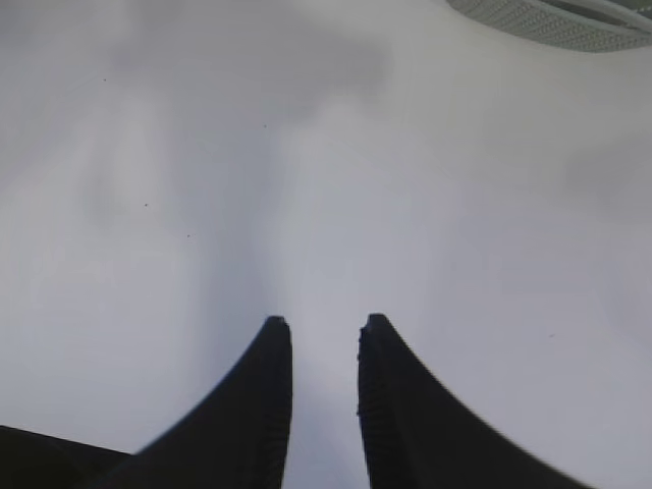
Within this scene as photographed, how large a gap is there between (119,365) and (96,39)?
0.21 m

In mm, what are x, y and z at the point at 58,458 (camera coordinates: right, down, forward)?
(-181, 156, 338)

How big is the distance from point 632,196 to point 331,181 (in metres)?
0.20

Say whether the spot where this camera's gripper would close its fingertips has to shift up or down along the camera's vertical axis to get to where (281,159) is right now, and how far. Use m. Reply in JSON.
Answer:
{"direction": "up", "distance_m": 0.069}

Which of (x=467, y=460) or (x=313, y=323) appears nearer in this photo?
(x=467, y=460)

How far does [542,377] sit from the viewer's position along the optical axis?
0.34 m

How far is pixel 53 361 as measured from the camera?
0.33 meters

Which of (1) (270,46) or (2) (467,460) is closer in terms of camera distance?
(2) (467,460)

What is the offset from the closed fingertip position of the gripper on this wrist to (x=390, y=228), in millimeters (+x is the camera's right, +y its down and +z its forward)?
(43, -24, 212)

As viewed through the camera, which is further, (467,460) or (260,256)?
(260,256)

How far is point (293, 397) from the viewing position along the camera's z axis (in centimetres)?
33.8

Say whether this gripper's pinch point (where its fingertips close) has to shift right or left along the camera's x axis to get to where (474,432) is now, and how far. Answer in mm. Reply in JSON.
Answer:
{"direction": "right", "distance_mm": 22}

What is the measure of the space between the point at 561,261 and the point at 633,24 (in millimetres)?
154

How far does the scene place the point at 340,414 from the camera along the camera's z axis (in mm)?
341

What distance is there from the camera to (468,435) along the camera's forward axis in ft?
0.23

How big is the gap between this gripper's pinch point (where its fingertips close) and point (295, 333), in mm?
220

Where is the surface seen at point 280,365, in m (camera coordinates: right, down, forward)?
(-0.009, 0.026, 0.094)

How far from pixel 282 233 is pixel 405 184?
0.288 feet

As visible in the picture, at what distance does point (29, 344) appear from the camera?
0.33 metres

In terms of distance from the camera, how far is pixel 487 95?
32.9cm

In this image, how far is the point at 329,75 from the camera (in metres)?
0.32

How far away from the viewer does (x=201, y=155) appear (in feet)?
1.06

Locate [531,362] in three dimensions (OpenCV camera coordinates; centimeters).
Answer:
(13.9, 9.3, 34.4)

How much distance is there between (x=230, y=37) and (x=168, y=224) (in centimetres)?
12.6

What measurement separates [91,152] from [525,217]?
28.6cm
